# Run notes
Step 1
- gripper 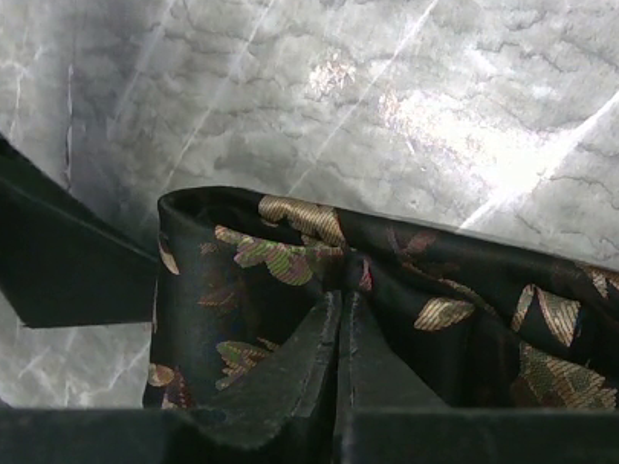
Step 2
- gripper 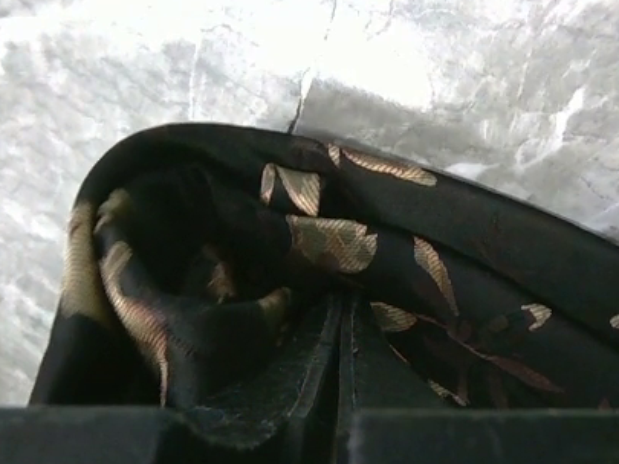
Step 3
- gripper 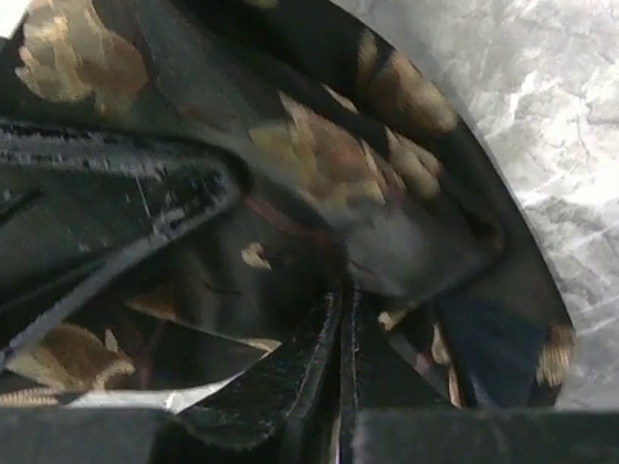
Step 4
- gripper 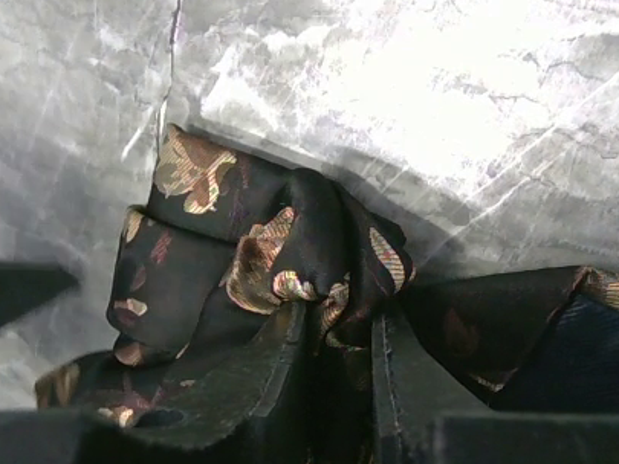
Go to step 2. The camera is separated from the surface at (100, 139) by 0.186 m.
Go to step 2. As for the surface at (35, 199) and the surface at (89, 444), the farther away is the surface at (35, 199).
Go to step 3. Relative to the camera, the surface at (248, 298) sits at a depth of 0.135 m.
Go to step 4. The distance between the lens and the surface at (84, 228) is 0.219 m.
